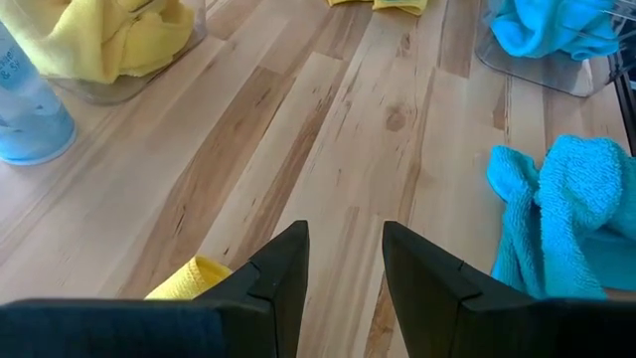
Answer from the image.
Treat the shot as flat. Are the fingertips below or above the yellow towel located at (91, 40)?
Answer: In the shot, the fingertips are below the yellow towel located at (91, 40).
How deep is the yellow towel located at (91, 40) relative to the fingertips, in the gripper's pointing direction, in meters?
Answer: It's 0.182 meters.
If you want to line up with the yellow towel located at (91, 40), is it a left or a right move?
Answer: Left, judging by the image.
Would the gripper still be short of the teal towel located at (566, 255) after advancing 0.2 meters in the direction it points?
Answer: no
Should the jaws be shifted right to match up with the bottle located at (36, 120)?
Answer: no
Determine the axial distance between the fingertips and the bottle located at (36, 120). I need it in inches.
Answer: The bottle located at (36, 120): 5.1 inches.
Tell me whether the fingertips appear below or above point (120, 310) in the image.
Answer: In the image, the fingertips are above point (120, 310).
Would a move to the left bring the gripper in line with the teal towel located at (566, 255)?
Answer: no
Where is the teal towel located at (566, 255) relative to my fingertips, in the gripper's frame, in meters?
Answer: The gripper should go 0.149 meters right, 0.059 meters down and 0.081 meters forward.
